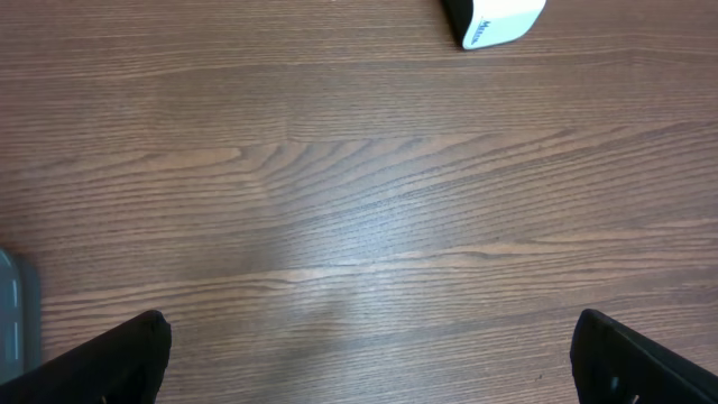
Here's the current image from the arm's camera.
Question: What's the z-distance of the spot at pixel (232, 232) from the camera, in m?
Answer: It's 0.339 m away.

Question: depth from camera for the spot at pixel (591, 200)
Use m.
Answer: 0.403 m, roughly.

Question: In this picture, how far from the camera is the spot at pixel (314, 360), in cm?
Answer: It's roughly 32.8 cm from the lens.

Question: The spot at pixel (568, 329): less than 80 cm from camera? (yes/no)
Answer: Yes.

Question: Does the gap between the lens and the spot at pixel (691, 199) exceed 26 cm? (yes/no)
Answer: Yes.

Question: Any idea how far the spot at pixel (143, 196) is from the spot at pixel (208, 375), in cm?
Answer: About 17.0 cm, straight-line.

